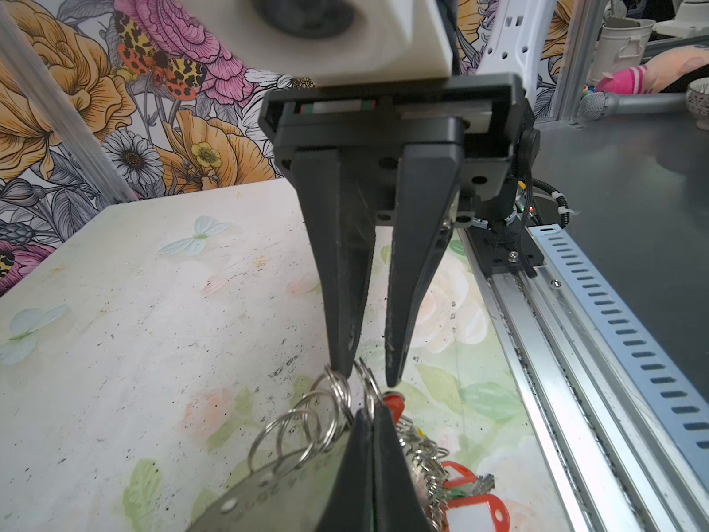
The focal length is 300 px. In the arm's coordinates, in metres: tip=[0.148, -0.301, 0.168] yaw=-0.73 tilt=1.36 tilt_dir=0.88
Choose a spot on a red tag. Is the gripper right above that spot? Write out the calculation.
Red tag: pixel (477, 511)
Going straight down, the gripper lands: below the image
Offset right in the image ≈ 0.044 m
Offset up in the image ≈ 0.012 m
Image right, in the arm's axes = (cos(yaw), sin(yaw)) = (cos(-0.73), sin(-0.73)) = (0.745, -0.667)
Image up, in the arm's axes = (-sin(yaw), cos(yaw)) = (0.667, 0.745)
Move = offset right × image right + offset up × image up = 0.044 × (0.745, -0.667) + 0.012 × (0.667, 0.745) = (0.041, -0.020) m
Goal = tip + move = (0.148, -0.301) + (0.041, -0.020) = (0.189, -0.321) m
Length of the move = √(0.041² + (-0.020)²) = 0.046 m
Lined up (within 0.02 m)? 0.046 ≥ 0.02, so no
